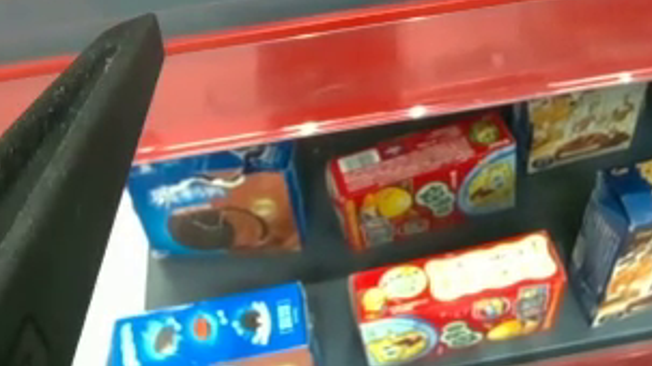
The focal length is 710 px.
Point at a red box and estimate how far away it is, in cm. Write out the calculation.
Pixel: (433, 177)
Endpoints: (334, 205), (515, 157)
Size in the image = sqrt((515 - 334)^2 + (205 - 157)^2) = 187 px
Actual size ≈ 14.4 cm
Depth = focal length * actual size / size in the image = 710 * 14.4 / 187 = 54.7 cm
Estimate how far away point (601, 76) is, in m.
0.236
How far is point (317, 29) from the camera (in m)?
0.214
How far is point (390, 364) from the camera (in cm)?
50.6
